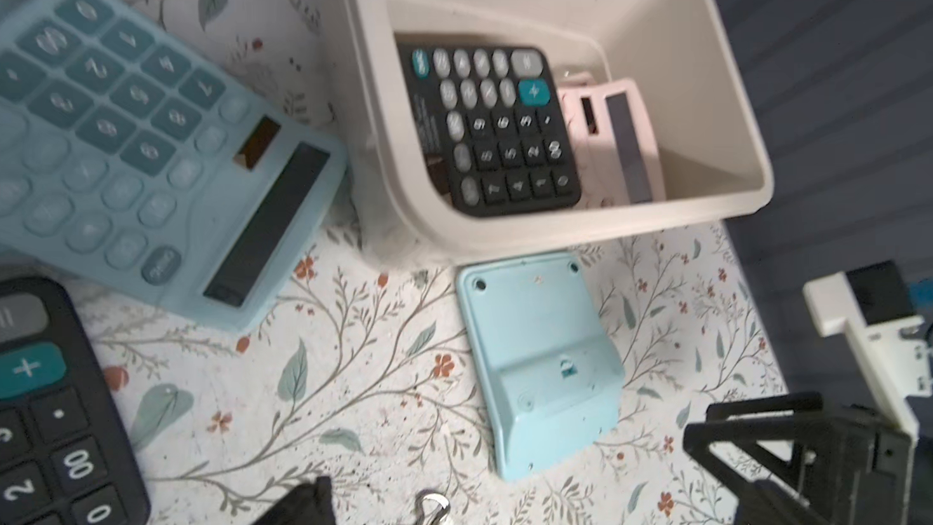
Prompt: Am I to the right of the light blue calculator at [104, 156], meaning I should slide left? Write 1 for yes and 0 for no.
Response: 1

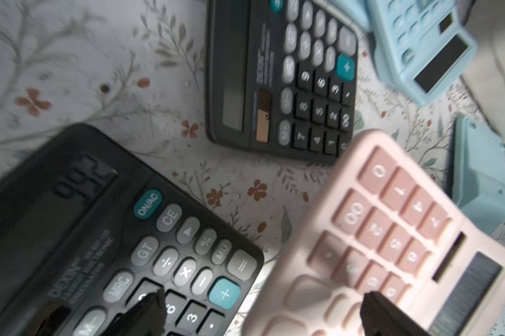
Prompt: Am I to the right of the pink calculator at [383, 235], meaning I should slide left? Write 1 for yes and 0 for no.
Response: 0

